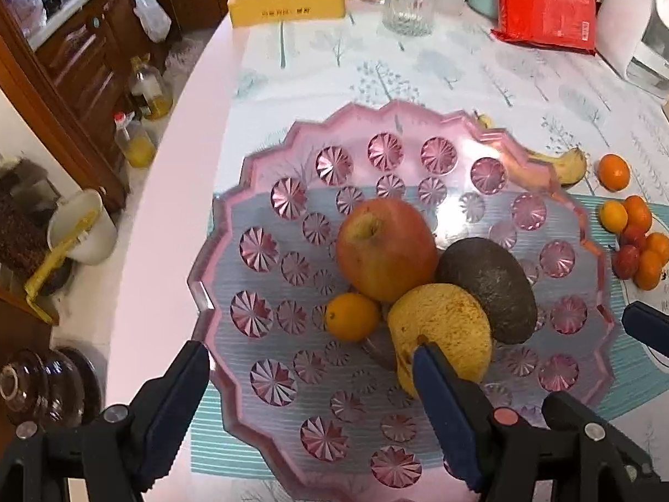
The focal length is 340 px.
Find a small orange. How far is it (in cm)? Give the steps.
Pixel: (352, 317)
Edges: (329, 301), (372, 332)
Apparent size = √((372 − 329)² + (332 − 301)²) = 53 px
Physical size ≈ 3.3 cm
Distance = focal length × physical size ÷ apparent size = 340 × 3.3 ÷ 53 = 21.2 cm
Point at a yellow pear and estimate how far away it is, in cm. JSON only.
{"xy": [444, 327], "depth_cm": 15.5}
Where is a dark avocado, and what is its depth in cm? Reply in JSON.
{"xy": [493, 289], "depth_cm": 18.2}
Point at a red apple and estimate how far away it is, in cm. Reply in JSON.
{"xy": [386, 248], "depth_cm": 19.3}
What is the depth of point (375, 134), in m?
0.241
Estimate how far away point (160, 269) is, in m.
0.264
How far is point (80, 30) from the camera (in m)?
0.839
